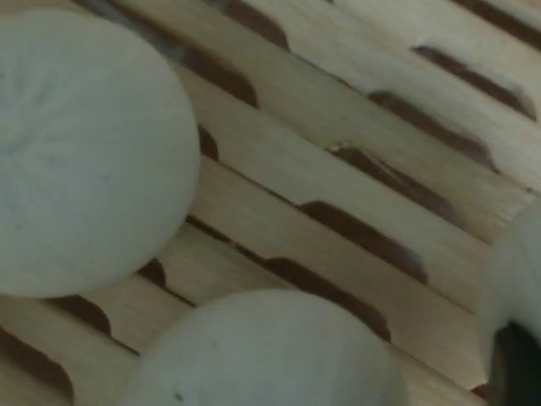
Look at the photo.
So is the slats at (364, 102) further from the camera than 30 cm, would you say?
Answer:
No.
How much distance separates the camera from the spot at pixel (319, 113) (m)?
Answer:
0.153 m.
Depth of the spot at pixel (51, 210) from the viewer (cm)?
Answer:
About 12.2 cm from the camera.
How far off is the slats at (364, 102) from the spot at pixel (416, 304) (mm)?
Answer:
About 43 mm, straight-line.
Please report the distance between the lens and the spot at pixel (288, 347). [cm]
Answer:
Estimated at 11.4 cm.
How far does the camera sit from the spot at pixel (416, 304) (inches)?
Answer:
The spot at pixel (416, 304) sits about 5.8 in away.
